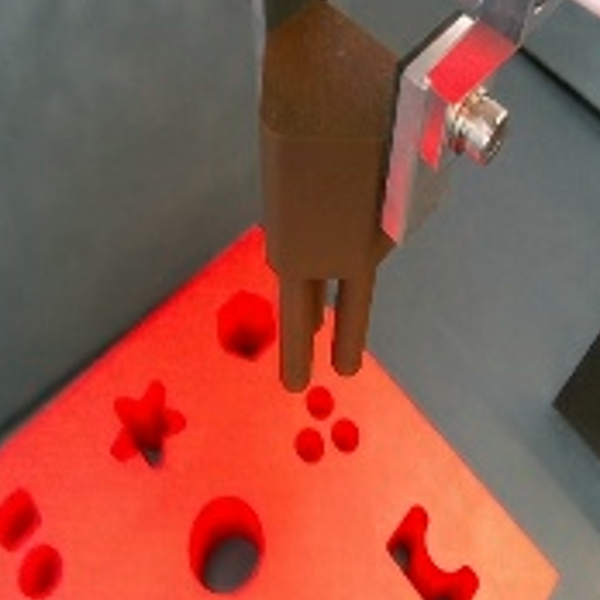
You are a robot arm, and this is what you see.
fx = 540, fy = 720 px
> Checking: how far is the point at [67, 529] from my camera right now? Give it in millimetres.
~272 millimetres
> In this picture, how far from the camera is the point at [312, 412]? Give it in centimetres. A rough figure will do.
~32 centimetres
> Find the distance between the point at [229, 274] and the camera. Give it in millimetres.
~341 millimetres
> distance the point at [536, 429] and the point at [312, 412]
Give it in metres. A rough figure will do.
~0.16 metres
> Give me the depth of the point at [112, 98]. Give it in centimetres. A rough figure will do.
~35 centimetres
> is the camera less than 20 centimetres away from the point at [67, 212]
No
